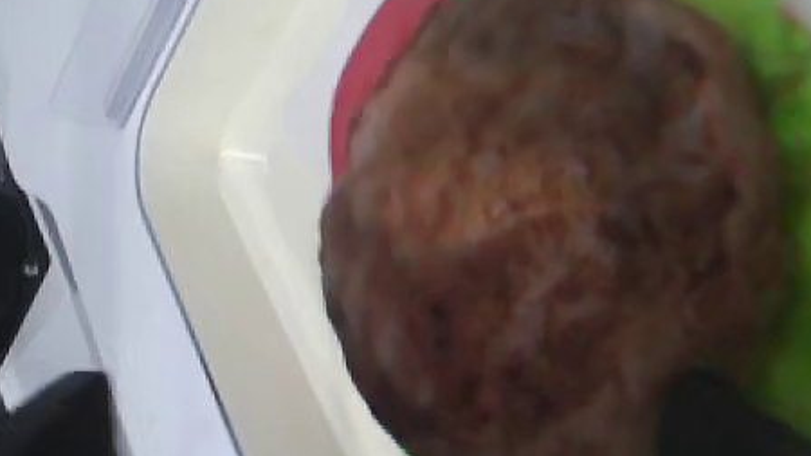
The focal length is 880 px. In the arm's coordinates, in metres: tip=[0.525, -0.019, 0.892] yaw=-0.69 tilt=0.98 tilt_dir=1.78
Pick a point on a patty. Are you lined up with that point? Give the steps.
Patty: pixel (554, 208)
Spot straight below the gripper: (524, 411)
Gap right in the picture ≈ 0.009 m
Gap up in the picture ≈ 0.031 m
Picture right, in the arm's axes = (cos(yaw), sin(yaw)) = (cos(-0.69), sin(-0.69)) = (0.771, -0.637)
Picture up, in the arm's axes = (-sin(yaw), cos(yaw)) = (0.637, 0.771)
Move = gap right × picture right + gap up × picture up = 0.009 × (0.771, -0.637) + 0.031 × (0.637, 0.771) = (0.027, 0.018) m
New position = tip + move = (0.525, -0.019) + (0.027, 0.018) = (0.552, -0.001) m
Length of the move = √(0.027² + 0.018²) = 0.032 m
Lined up (within 0.02 m)? 0.032 ≥ 0.02, so no
